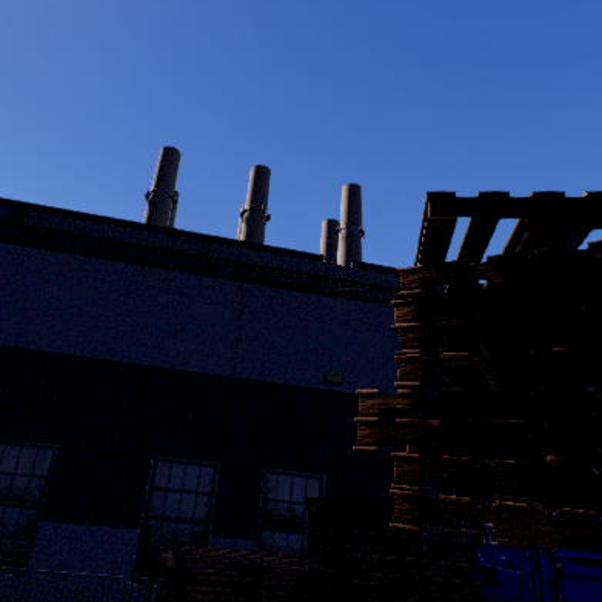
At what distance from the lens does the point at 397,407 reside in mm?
3343

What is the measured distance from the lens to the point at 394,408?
340 centimetres

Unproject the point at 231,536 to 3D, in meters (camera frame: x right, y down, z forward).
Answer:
(-1.53, 5.08, 10.54)

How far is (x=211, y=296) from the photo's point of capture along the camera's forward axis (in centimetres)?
1245

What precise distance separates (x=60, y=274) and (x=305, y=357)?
6.37m

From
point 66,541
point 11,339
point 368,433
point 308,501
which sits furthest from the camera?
point 11,339

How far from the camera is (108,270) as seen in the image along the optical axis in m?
12.0

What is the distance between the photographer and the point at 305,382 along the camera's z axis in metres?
12.3

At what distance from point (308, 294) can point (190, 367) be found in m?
3.67

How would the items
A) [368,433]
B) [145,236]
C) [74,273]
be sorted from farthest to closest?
[74,273], [145,236], [368,433]

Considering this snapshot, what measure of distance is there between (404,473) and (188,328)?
9.53m

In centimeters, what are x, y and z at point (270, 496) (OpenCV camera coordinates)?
(-74, 447, 1123)

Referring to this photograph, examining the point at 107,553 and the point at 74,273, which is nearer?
the point at 107,553

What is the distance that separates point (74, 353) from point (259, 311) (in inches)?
178

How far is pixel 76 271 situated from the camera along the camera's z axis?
1179cm

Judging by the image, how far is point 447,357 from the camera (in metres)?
3.23

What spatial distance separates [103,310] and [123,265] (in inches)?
50.0

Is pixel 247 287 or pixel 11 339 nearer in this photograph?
pixel 11 339

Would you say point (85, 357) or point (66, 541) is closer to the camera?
point (66, 541)

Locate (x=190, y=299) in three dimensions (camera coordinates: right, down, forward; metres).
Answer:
(-2.84, -0.03, 12.27)

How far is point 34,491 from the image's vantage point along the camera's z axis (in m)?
10.0

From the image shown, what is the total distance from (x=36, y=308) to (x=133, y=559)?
5983 millimetres

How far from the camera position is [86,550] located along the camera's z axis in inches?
386
